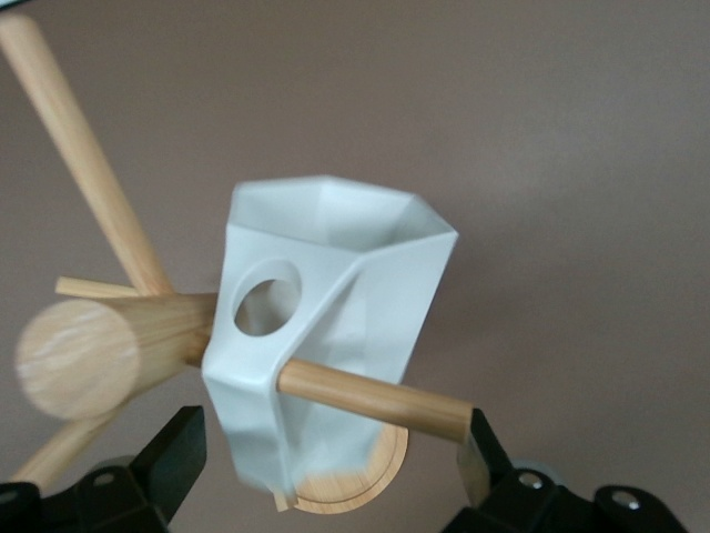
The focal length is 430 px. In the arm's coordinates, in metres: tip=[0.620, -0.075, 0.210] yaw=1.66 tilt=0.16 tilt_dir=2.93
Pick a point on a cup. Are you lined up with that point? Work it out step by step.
Cup: at (334, 333)
Where the gripper would land: (331, 434)
Error right in the picture ≈ 0.002 m
Error up in the picture ≈ 0.041 m
Picture right, in the arm's axes = (cos(yaw), sin(yaw)) = (cos(1.66), sin(1.66)) = (-0.089, 0.996)
Picture up, in the arm's axes = (-sin(yaw), cos(yaw)) = (-0.996, -0.089)
Move = error right × picture right + error up × picture up = 0.002 × (-0.089, 0.996) + 0.041 × (-0.996, -0.089) = (-0.041, -0.002) m
Goal = tip + move = (0.620, -0.075) + (-0.041, -0.002) = (0.579, -0.077) m
Length of the move = √((-0.041)² + (-0.002)²) = 0.041 m
Lined up (within 0.02 m)? 0.041 ≥ 0.02, so no
